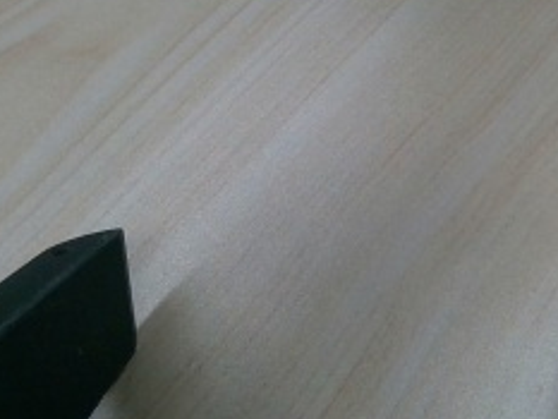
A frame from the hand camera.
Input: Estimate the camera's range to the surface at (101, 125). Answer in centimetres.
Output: 12.7 centimetres
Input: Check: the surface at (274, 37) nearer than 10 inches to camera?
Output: yep
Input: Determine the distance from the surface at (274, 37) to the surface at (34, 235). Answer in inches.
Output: 2.9 inches
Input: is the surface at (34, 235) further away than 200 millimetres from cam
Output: nope
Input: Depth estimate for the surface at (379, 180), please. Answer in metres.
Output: 0.113 metres
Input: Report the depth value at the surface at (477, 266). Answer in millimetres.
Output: 101 millimetres
